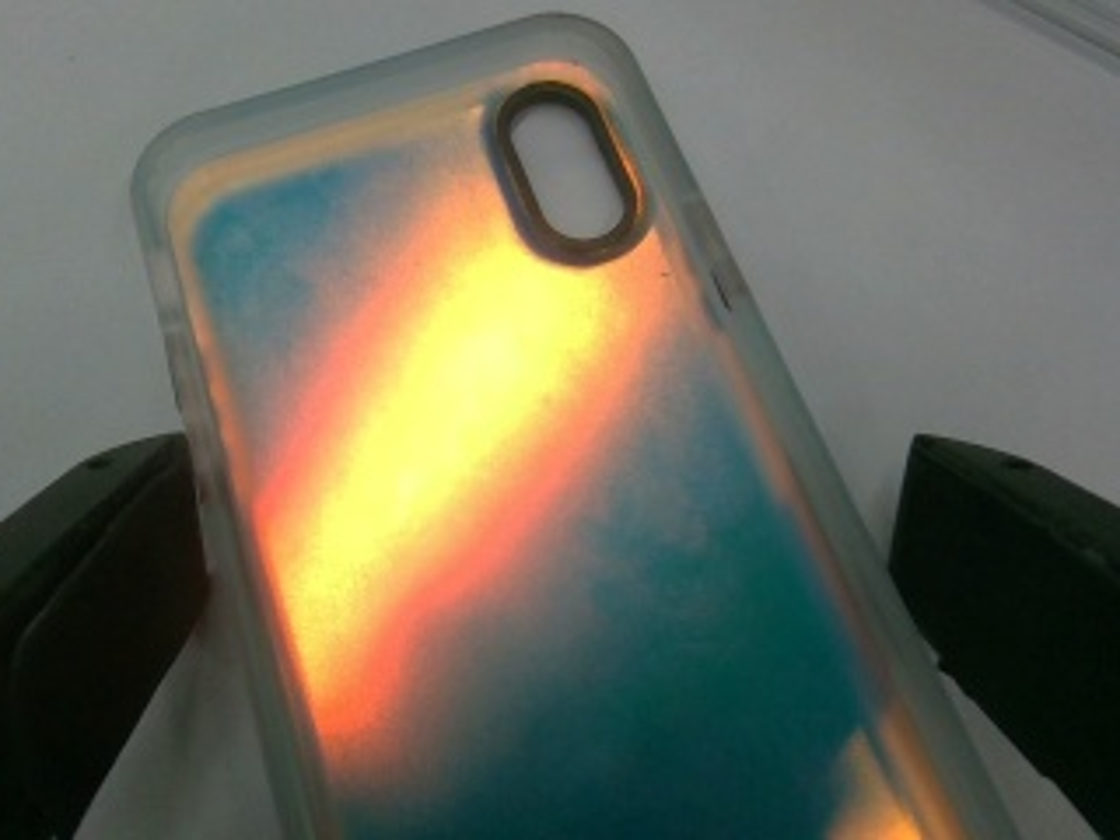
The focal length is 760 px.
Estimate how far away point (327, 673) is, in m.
0.094
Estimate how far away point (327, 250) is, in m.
0.110
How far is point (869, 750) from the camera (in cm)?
9.0
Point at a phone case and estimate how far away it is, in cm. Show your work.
Position in the image: (551, 474)
Edge pixels: (213, 590), (808, 417)
Size in the image = √((808 − 213)² + (590 − 417)²) = 620 px
True size ≈ 8.1 cm
Distance = focal length × true size / size in the image = 760 × 8.1 / 620 = 9.9 cm
